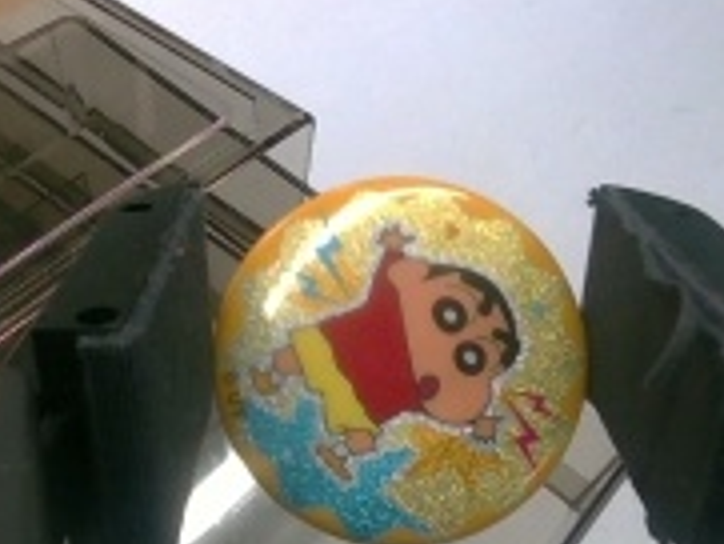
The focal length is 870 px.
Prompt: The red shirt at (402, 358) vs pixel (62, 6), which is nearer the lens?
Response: The red shirt at (402, 358).

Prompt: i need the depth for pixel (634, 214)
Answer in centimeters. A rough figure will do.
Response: 10 centimeters.

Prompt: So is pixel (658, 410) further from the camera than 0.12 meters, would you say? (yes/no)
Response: No.

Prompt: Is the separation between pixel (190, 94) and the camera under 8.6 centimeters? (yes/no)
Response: No.

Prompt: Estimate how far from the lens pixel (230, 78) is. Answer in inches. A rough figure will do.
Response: 6 inches.

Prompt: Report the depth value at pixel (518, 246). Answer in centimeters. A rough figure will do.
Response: 10 centimeters.

